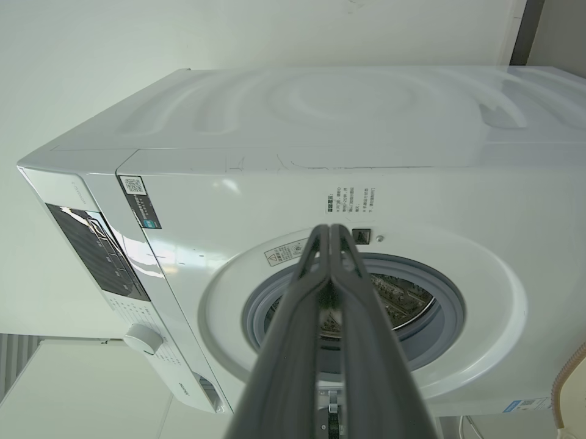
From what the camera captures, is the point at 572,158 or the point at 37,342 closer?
the point at 572,158

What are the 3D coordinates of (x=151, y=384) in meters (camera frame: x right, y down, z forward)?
(-0.549, 0.644, 1.229)

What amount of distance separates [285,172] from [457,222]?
0.619 feet

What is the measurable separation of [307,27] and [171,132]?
52.7 cm

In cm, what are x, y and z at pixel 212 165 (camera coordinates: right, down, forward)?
(-7.8, -5.3, 30.5)

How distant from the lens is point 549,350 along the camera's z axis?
1.455 feet

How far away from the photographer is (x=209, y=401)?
0.635 metres

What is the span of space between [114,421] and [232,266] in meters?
1.178

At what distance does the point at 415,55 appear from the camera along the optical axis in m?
0.729

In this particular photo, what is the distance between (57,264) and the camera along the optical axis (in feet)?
4.046

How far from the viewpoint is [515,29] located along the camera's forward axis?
0.663 m

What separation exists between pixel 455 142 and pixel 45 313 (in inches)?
70.03

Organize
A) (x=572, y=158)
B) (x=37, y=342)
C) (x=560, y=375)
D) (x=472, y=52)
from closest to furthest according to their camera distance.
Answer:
(x=572, y=158), (x=560, y=375), (x=472, y=52), (x=37, y=342)

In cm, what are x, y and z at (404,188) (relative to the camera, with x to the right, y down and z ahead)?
(10.8, -3.1, 28.6)

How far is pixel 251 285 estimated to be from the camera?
42.3 centimetres

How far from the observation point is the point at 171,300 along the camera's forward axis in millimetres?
428

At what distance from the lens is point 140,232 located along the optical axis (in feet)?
1.166

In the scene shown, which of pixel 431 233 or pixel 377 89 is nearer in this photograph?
pixel 431 233

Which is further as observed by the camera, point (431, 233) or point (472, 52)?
point (472, 52)

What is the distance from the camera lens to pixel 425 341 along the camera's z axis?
0.521m

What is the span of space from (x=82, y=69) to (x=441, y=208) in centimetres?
92.8

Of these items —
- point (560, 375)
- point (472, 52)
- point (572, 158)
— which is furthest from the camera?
point (472, 52)

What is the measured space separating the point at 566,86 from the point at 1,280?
196.3 centimetres
